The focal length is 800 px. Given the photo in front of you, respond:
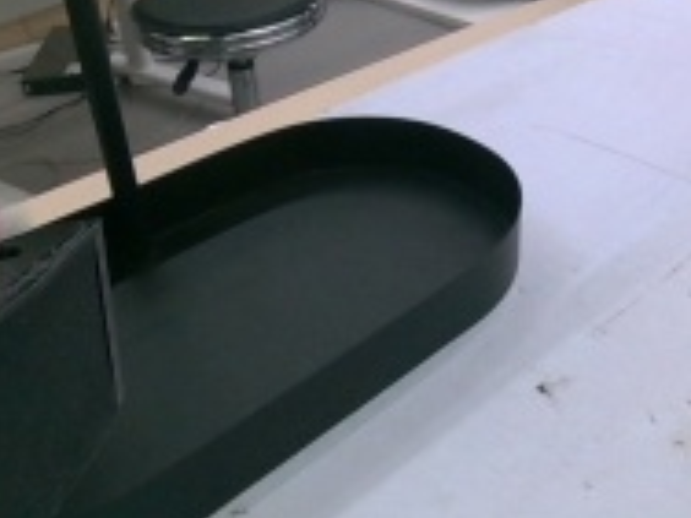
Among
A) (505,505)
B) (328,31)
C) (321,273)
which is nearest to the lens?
(505,505)

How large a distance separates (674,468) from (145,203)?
24.9cm

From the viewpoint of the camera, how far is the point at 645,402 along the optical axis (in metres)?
0.28

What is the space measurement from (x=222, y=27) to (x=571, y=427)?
104.6 cm

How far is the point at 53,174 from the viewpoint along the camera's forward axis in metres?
1.81

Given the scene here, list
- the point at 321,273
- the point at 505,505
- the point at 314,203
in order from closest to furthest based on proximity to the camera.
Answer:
the point at 505,505 < the point at 321,273 < the point at 314,203

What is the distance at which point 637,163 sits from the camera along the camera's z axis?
414 mm

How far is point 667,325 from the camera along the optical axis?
0.31 metres

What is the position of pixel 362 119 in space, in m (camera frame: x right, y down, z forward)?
(0.009, -0.073, 0.415)

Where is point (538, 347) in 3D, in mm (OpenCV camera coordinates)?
(76, 34, 309)

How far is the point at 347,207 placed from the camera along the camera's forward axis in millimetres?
399

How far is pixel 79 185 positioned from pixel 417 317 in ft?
0.89

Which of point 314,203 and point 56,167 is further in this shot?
point 56,167

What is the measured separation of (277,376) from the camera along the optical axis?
0.31m

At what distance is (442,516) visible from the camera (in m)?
0.25

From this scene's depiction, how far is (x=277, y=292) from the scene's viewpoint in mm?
352

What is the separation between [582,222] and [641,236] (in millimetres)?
29

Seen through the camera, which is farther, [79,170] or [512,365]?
[79,170]

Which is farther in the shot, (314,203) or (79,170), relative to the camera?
(79,170)

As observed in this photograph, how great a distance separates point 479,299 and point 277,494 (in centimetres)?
10.8

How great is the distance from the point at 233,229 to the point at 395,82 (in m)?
0.19

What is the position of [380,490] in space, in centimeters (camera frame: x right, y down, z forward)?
(1.2, 7.5, 26.4)

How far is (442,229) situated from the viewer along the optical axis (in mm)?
377
